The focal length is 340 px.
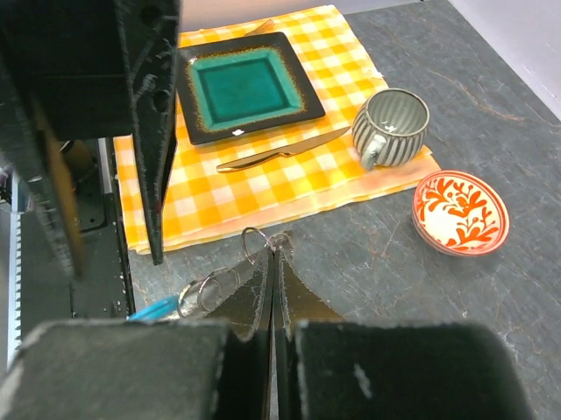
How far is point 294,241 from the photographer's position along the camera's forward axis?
0.442 m

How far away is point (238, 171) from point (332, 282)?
0.200m

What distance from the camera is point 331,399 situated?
30 millimetres

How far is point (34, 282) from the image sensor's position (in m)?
0.401

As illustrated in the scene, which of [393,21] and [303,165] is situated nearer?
[303,165]

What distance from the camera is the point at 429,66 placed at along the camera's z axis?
2.013 feet

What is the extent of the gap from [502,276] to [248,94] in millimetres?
441

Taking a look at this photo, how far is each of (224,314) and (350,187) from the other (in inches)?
16.31

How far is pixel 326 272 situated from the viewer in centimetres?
42.4

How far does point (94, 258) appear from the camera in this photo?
0.419 meters

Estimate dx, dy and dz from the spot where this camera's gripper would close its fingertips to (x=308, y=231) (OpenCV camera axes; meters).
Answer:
(0.040, 0.006, 0.300)

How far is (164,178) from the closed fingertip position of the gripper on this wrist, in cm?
7.6

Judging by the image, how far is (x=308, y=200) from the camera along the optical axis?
1.527 ft

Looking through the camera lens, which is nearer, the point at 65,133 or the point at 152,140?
the point at 152,140

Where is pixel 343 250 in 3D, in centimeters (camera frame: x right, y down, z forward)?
(8.2, 5.1, 43.8)

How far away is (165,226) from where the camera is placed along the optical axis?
17.25 inches

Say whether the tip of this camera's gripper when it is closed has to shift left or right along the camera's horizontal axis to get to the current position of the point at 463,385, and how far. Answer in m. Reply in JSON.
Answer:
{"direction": "right", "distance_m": 0.018}

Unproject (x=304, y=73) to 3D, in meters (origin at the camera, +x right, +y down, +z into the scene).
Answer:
(0.042, -0.225, 0.561)

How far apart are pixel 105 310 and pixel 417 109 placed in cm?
47.1

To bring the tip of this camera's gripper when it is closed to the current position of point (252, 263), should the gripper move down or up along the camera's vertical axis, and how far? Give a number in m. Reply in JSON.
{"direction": "down", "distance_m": 0.045}

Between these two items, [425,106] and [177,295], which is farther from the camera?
[425,106]

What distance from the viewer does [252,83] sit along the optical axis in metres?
0.556

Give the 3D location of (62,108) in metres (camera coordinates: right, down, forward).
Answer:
(-0.102, -0.048, 0.159)

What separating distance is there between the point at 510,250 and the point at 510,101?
0.289m

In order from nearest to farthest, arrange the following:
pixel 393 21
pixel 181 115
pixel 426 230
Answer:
pixel 426 230 < pixel 181 115 < pixel 393 21

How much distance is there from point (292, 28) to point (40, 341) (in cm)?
70.9

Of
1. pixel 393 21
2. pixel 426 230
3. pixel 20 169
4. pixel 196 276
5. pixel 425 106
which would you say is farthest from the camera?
pixel 393 21
